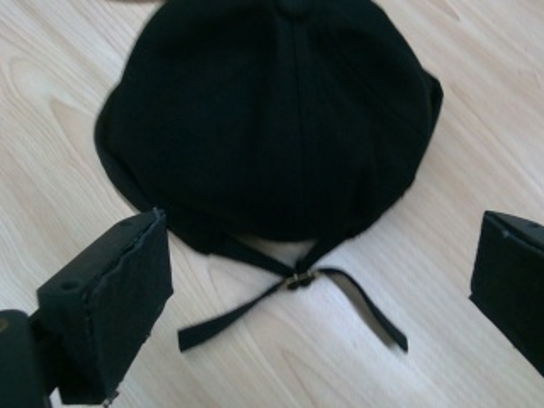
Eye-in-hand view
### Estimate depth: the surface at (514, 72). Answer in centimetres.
28.5

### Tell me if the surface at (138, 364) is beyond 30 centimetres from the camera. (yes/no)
no

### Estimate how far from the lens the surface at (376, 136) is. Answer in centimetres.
18.6

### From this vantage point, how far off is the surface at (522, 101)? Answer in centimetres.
27.9

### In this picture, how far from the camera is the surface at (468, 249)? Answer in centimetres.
24.4

